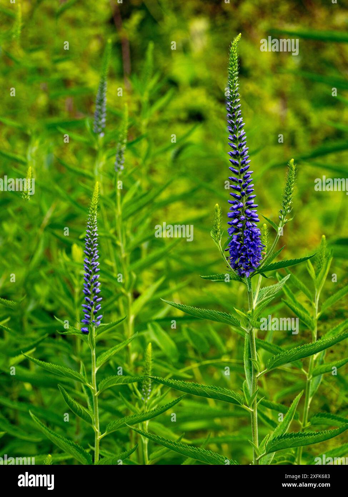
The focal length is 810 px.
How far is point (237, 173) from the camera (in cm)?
69.7
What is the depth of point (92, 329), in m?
0.751
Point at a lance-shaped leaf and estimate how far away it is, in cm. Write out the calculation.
Pixel: (188, 449)
Opposite edges: (130, 427), (237, 463)
Apparent size = √((237 - 130)² + (463 - 427)²) = 113 px
Real size ≈ 10.0 cm
Depth = focal length × real size / apparent size = 810 × 10.0 / 113 = 71.7 cm
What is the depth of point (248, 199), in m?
0.718
